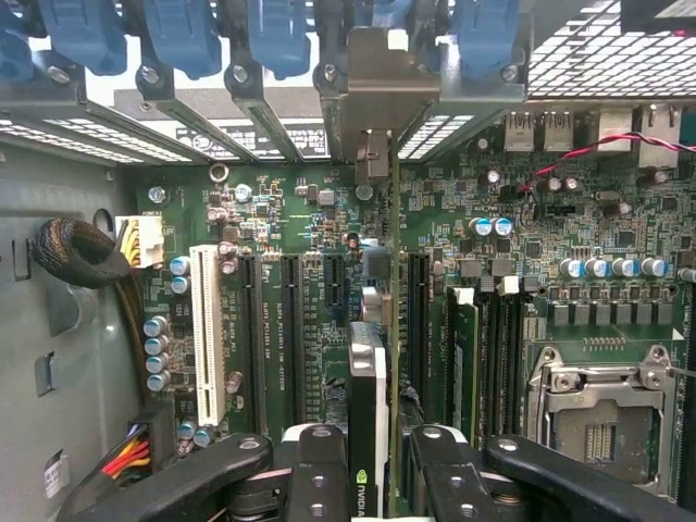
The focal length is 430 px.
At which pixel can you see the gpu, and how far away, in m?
(368,408), 0.122 m

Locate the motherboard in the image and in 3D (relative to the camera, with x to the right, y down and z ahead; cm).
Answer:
[305,216], at (-2.0, -2.4, 20.8)

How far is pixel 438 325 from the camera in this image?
213mm

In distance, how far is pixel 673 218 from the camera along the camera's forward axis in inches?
8.24

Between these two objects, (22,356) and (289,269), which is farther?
(289,269)

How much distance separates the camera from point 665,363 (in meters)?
0.216

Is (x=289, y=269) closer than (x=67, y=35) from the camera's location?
No

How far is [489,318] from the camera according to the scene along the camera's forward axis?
21.1 cm

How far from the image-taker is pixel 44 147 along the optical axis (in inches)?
5.67

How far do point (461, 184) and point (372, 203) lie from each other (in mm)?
44

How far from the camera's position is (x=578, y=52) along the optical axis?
0.121 m

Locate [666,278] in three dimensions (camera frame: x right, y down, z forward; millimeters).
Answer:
(160, 6, 212)

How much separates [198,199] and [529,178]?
153 mm

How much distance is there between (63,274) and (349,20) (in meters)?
0.126

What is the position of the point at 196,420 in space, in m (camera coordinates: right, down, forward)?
(-0.076, 0.077, 0.214)

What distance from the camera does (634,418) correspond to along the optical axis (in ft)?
0.713

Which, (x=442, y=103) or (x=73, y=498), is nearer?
(x=442, y=103)

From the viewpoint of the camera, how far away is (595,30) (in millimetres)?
107

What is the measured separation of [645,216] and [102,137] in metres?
0.237
